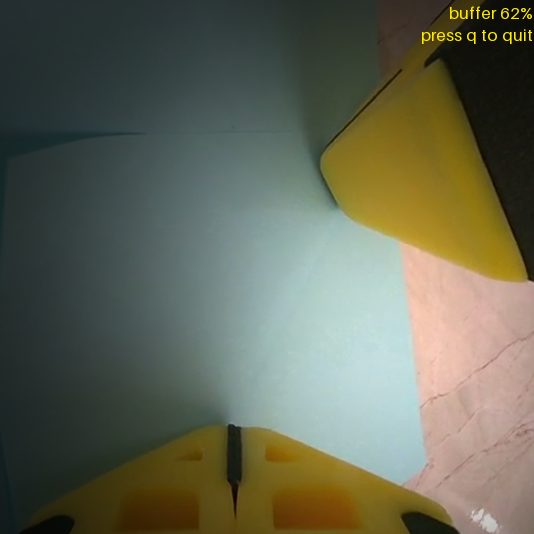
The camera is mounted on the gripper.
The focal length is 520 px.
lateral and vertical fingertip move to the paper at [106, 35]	1in to the left, 3in up
